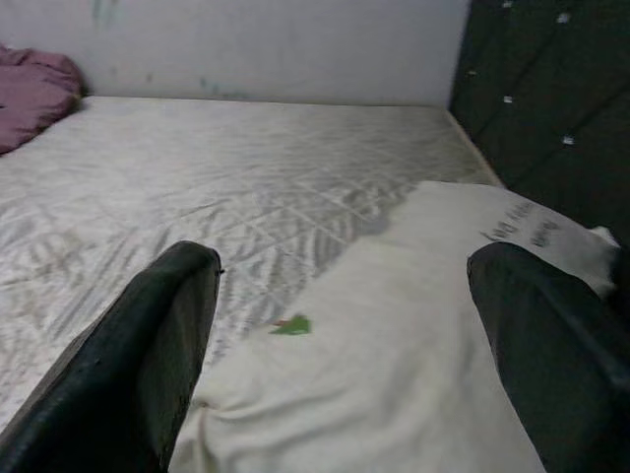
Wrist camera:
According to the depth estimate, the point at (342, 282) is 46.4 cm from the camera.
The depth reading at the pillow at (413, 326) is 38.0 cm.
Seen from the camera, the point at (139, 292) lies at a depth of 7.2 cm.
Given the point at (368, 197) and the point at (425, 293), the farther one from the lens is the point at (368, 197).
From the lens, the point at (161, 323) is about 6.8 cm away.
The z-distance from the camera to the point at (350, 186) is 92.6 cm.
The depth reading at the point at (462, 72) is 122.8 cm.
